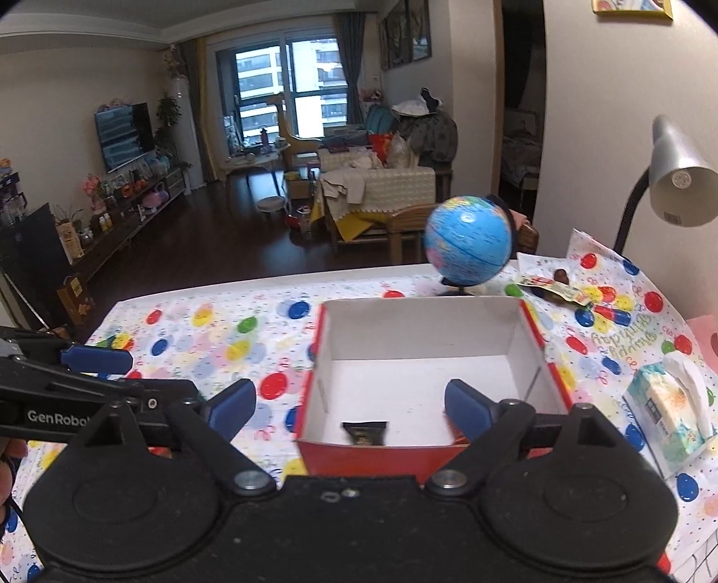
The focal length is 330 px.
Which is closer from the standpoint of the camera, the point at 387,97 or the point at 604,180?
the point at 604,180

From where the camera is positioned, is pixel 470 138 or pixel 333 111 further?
pixel 333 111

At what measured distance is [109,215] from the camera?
8.196 ft

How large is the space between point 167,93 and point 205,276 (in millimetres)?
3401

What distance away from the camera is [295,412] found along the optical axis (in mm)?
430

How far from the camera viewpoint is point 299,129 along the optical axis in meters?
4.410

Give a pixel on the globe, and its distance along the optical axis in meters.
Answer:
[469, 245], 0.441 meters

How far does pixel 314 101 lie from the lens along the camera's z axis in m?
4.181

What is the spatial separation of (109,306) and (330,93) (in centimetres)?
401.3

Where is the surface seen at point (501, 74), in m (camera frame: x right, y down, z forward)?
(0.940, -1.469, 1.587)

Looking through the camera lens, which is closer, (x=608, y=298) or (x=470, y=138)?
(x=608, y=298)

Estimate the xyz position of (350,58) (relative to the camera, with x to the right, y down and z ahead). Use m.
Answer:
(-0.032, -3.414, 3.692)

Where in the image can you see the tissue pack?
(669, 413)

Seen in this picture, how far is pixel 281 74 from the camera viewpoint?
12.748 feet

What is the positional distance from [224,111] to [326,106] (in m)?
1.518

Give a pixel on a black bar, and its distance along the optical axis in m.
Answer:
[365,433], 0.365 m

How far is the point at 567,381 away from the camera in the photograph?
1.360 ft

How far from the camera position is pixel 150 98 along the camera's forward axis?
10.472 feet

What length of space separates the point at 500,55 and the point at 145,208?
142.82 inches

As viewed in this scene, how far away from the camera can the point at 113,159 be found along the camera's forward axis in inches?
106.69

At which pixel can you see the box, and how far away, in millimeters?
(422, 323), 456 millimeters
